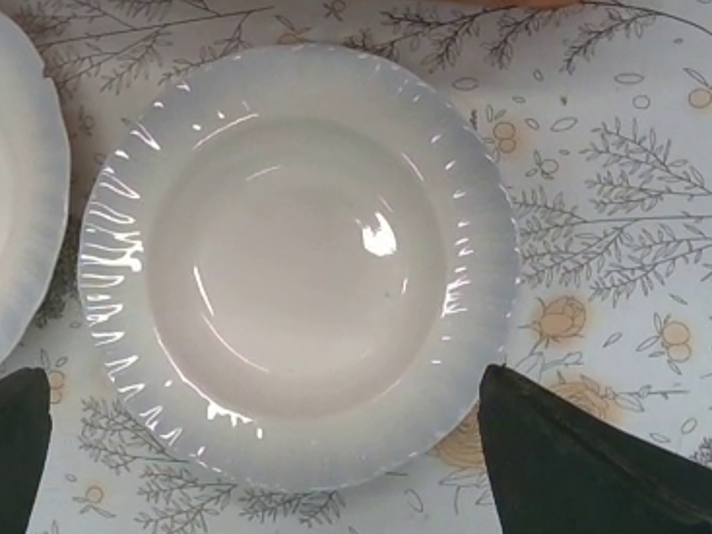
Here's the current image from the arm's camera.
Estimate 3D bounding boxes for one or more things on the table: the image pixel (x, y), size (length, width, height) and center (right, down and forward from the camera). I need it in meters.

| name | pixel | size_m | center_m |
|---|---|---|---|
| white bowl | [297, 270] | [0.175, 0.174, 0.037] | [-0.026, 0.000, 0.327] |

